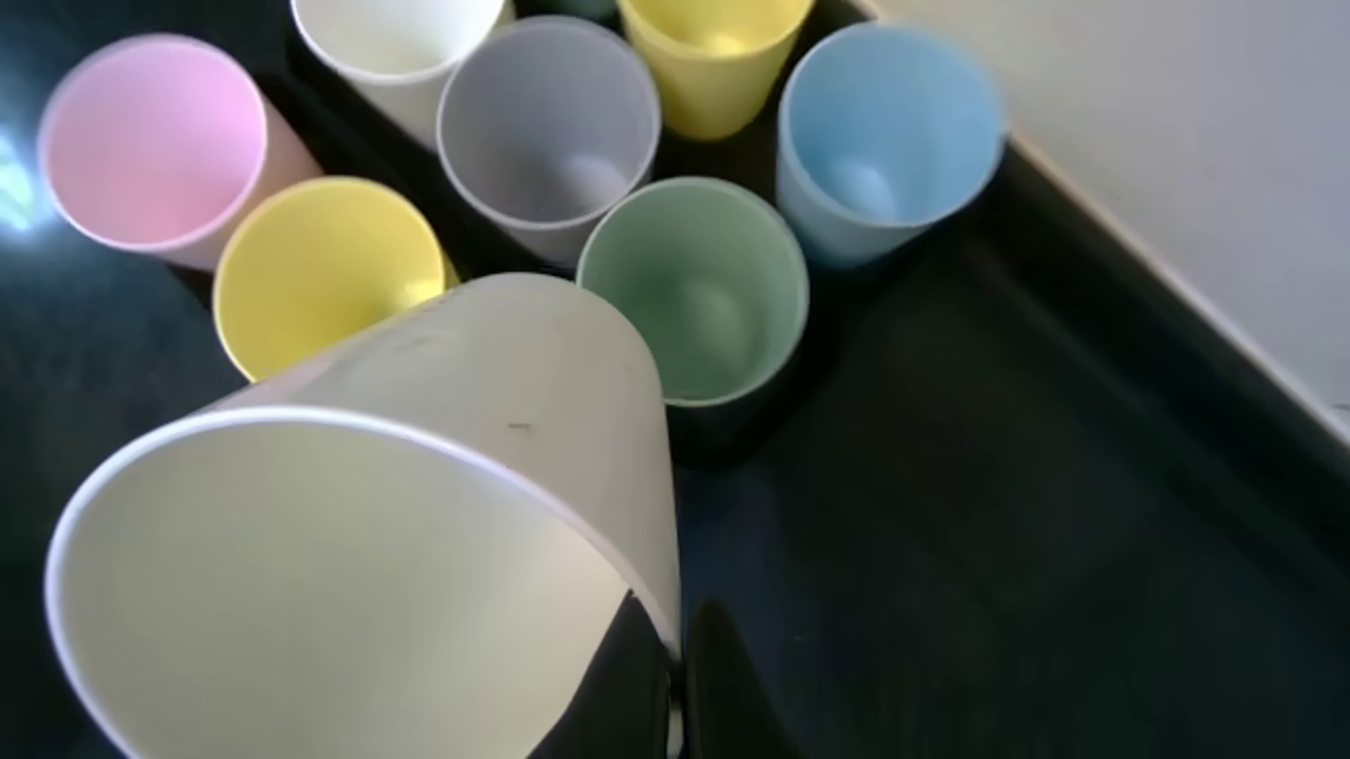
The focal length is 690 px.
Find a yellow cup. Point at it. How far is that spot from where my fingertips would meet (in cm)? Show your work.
Where the fingertips would meet: at (678, 591), depth ≈ 9.8 cm
Yellow cup: at (328, 266), depth ≈ 25.2 cm
Forward = object depth - fingertip depth = 25.2 - 9.8 = 15.4 cm
Right of the fingertips ≈ -12.8 cm
Down from the fingertips ≈ -7.3 cm
Distance = sqrt(forward^2 + right^2 + down^2) = sqrt(15.4^2 + (-12.8)^2 + (-7.3)^2) = 21.3 cm
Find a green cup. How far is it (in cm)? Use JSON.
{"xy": [692, 285], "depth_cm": 31.2}
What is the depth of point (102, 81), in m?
0.234
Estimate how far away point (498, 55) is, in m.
0.271
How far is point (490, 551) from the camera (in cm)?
14.2
